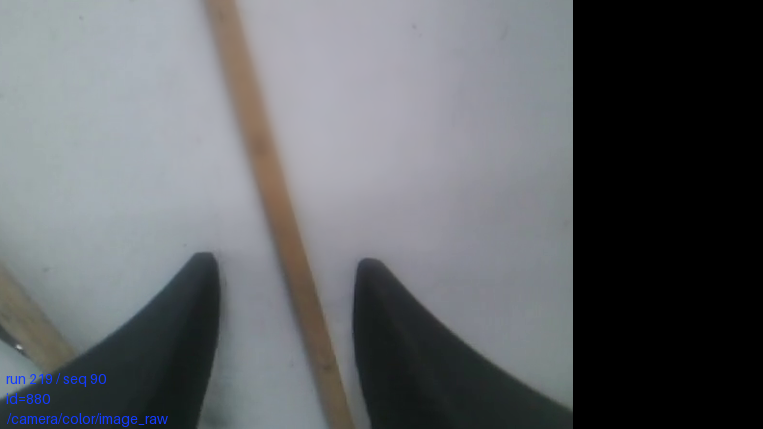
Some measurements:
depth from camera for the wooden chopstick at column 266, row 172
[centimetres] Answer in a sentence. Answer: The wooden chopstick at column 266, row 172 sits about 11.4 centimetres away.
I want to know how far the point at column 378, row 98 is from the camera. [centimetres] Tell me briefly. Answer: 11.5 centimetres from the camera.
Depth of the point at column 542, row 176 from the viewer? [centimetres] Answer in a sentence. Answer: The point at column 542, row 176 sits about 12.7 centimetres away.
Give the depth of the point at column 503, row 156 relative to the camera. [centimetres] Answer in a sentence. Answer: That's 12.4 centimetres.
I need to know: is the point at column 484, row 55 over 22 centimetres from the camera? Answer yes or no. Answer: No.
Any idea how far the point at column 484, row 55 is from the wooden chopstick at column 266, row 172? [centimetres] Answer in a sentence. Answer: I'd say 6.1 centimetres.
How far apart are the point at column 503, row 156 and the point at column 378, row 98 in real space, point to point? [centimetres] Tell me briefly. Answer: About 3.8 centimetres apart.
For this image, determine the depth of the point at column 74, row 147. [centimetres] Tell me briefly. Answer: Looks like 10.8 centimetres.
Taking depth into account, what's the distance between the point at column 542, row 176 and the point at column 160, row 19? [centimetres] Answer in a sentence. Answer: That's roughly 10.4 centimetres.
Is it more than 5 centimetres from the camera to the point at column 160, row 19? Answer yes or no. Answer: Yes.
